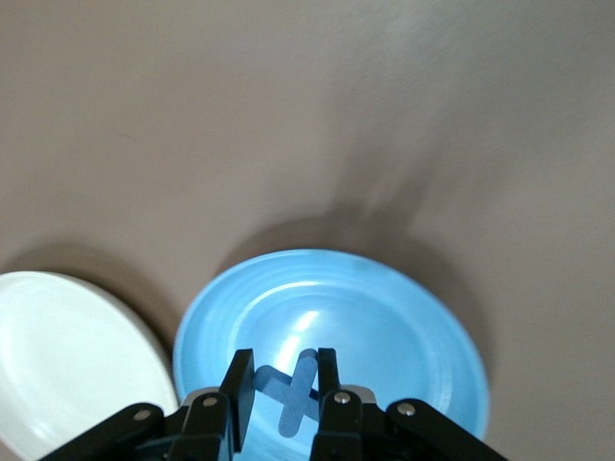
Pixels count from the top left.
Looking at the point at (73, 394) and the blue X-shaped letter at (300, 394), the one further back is the point at (73, 394).
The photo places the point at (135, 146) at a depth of 244 mm.
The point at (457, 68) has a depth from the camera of 194 mm.
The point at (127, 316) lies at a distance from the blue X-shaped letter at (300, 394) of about 179 mm.
